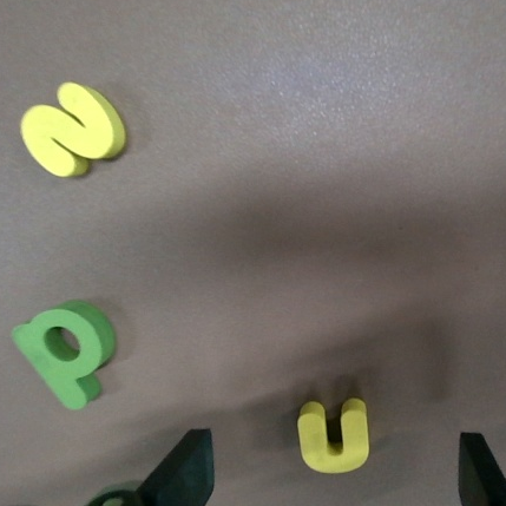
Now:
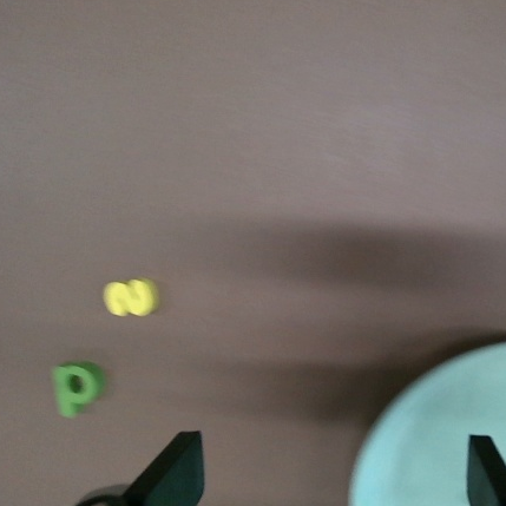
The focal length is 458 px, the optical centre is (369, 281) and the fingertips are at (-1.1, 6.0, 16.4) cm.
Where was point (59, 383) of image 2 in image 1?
[38, 352]
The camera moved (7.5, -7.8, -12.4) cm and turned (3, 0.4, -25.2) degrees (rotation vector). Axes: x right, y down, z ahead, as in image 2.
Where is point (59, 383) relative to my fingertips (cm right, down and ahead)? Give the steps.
Match in image 1: (38, 352)
Lens distortion: small
Corrected for the turn = (38, 352) rotated by (-3, -0.4, 25.2) degrees = (29, 226)
Shift in y = 226 - 383 = -157 px
Pixels from centre = 226 - 281 = -55 px
Depth = (focal length * move down - pixels from centre * move ahead) / shift = (458 * (-7.8) - (-55) * (-12.4)) / (-157) = (-3572.4 - 682) / (-157) = -4254.4 / (-157) = 27.1 cm
Right of the camera ≈ -18.6 cm
Down from the camera ≈ 6.2 cm
Offset = (right, down, depth) - fingertips = (-18.6, 6.2, 27.1) - (-1.1, 6.0, 16.4) = (-17.5, 0.2, 10.7) cm
Would closing now pinch that exact spot? no
